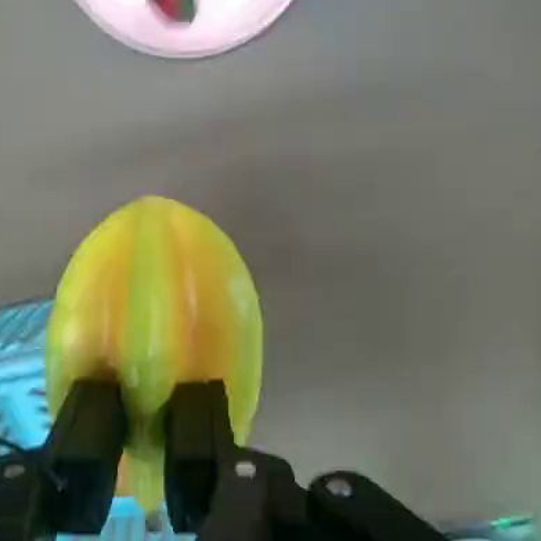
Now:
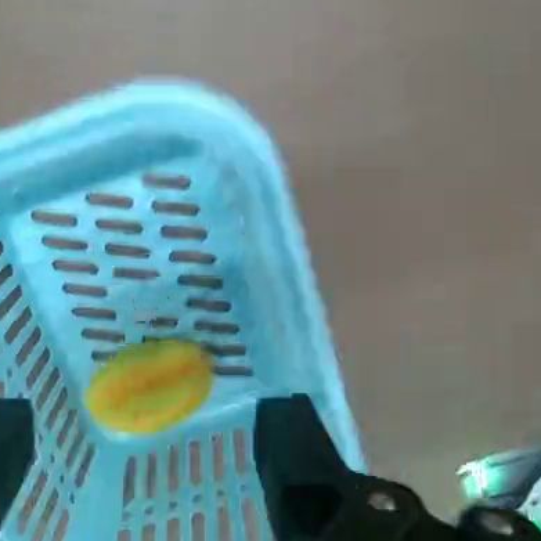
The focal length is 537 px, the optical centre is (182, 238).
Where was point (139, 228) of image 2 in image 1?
hidden
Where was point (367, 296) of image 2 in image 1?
[274, 416]
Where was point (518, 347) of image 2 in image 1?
[397, 462]
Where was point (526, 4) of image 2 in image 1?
[409, 213]
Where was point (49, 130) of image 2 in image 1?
out of view
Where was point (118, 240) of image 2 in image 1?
hidden
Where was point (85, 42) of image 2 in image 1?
[50, 215]
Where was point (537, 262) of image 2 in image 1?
[414, 401]
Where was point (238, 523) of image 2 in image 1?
out of view
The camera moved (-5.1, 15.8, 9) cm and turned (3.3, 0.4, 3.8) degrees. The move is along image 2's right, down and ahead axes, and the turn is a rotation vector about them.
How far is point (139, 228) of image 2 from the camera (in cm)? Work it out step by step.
In image 1: hidden, so can't triangulate
Depth by eye: about 42.6 cm
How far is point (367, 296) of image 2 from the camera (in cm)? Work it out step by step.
In image 1: (274, 416)
Lens distortion: small
Without the rotation = (274, 416) rotated by (-3.3, -0.4, -3.8) degrees = (285, 444)
Shift in y = 444 - 296 = 148 px
Pixels from centre = 444 - 238 = 206 px
Depth = (focal length * move down - pixels from centre * move ahead) / shift = (537 * 15.8 - 206 * 9) / 148 = (8484.6 - 1854) / 148 = 6630.6 / 148 = 44.8 cm
